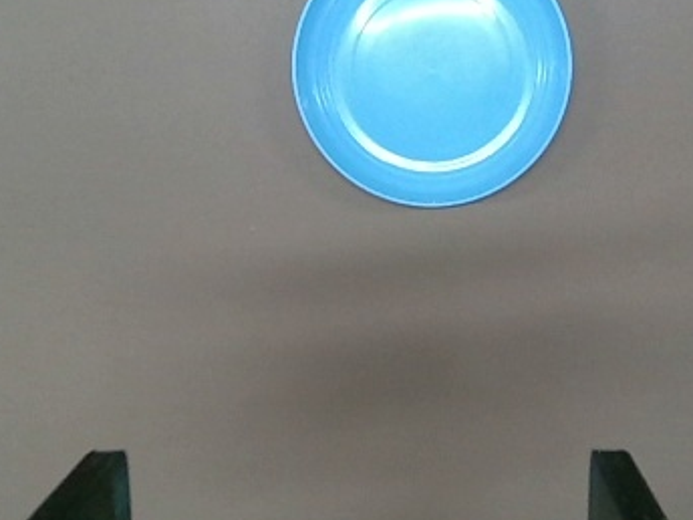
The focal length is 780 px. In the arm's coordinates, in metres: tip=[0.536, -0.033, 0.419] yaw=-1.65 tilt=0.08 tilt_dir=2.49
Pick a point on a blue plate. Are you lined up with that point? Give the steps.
Blue plate: at (434, 41)
Going straight down, the gripper lands at: (422, 167)
Error right in the picture ≈ 0.010 m
Error up in the picture ≈ 0.091 m
Picture right, in the arm's axes = (cos(yaw), sin(yaw)) = (cos(-1.65), sin(-1.65)) = (-0.079, -0.997)
Picture up, in the arm's axes = (-sin(yaw), cos(yaw)) = (0.997, -0.079)
Move = error right × picture right + error up × picture up = 0.010 × (-0.079, -0.997) + 0.091 × (0.997, -0.079) = (0.090, -0.017) m
Target = tip + move = (0.536, -0.033) + (0.090, -0.017) = (0.626, -0.050) m
Length of the move = √(0.090² + (-0.017)²) = 0.092 m
Lined up (within 0.02 m)? 0.092 ≥ 0.02, so no
